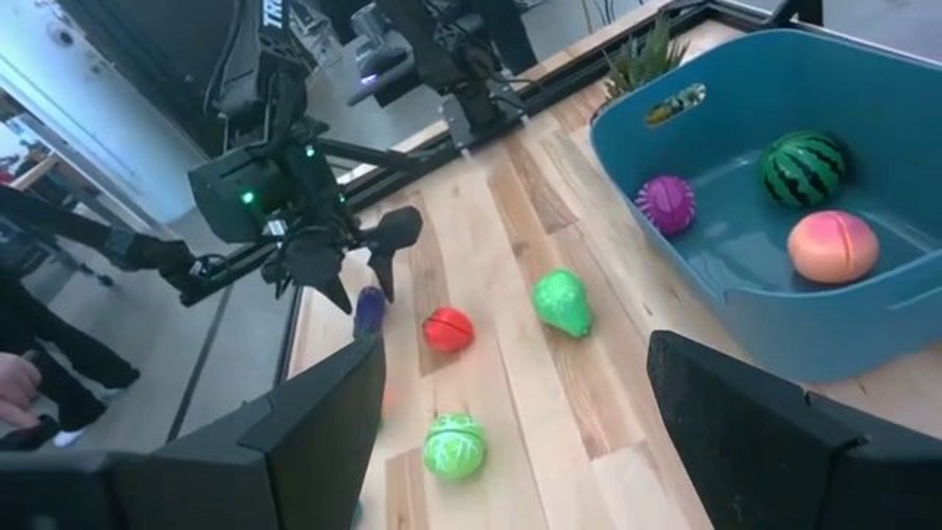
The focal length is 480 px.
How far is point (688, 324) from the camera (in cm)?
38.5
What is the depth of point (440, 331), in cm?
46.6
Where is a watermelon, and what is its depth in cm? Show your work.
Position in the image: (805, 167)
Edges: (802, 131), (802, 206)
Size in pixels = 206 − 131 = 75 px
Real size ≈ 6.1 cm
Distance from the camera = focal length × real size / size in pixels = 480 × 6.1 / 75 = 39.0 cm
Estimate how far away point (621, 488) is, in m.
0.325
